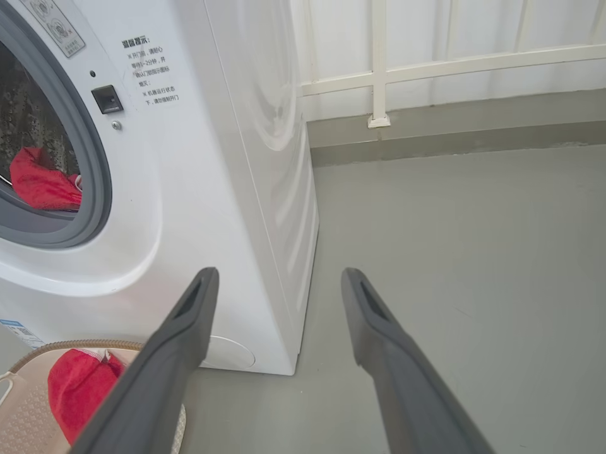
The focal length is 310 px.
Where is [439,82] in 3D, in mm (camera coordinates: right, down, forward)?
(434, -463, 1029)

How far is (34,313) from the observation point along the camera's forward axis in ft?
1.555

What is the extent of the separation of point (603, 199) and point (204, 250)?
845mm

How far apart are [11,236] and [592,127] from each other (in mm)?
1289

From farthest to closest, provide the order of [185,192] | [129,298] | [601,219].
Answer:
1. [601,219]
2. [129,298]
3. [185,192]

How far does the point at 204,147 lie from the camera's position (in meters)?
0.248

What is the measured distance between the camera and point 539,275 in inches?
22.94

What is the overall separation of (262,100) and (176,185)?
0.499ft

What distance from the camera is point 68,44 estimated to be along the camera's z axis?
0.223m

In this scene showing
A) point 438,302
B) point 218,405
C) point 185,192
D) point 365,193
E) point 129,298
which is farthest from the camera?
point 365,193

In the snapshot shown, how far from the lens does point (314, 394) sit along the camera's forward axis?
1.551 ft

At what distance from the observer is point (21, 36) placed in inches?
8.69

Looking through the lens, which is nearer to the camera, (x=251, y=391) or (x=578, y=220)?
(x=251, y=391)

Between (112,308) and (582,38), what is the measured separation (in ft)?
4.257

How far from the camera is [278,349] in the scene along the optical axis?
1.418 feet

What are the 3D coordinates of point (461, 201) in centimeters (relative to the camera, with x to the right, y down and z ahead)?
(37.7, -6.1, 78.3)

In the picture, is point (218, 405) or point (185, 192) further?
point (218, 405)

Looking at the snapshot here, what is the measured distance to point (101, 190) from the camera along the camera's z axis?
31.2cm

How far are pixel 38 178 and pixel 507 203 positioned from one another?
919 millimetres

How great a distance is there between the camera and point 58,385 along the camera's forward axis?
390 millimetres

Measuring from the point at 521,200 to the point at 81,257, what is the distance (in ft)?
2.883

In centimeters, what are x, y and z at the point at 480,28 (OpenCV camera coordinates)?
(49.3, -55.4, 89.4)

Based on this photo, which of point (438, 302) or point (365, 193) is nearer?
point (438, 302)
